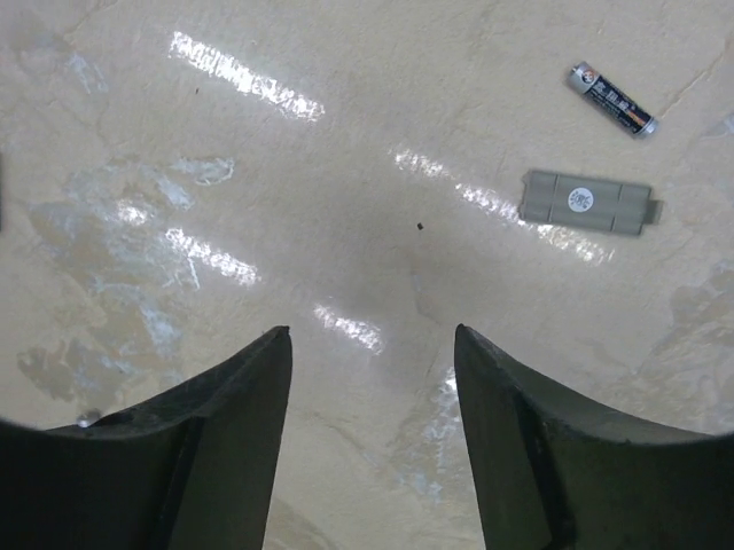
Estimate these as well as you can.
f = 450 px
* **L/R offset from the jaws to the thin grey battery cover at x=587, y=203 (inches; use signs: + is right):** 4
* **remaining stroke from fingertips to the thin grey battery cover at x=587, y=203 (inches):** 3
